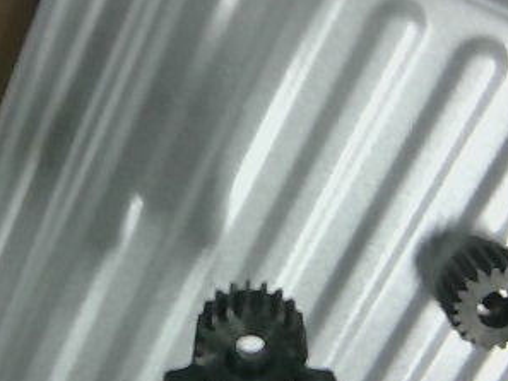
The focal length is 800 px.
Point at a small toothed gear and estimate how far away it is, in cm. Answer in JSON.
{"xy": [250, 330], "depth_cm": 16.1}
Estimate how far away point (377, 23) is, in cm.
16.8
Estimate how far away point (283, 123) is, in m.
0.174
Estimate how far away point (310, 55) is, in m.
0.170
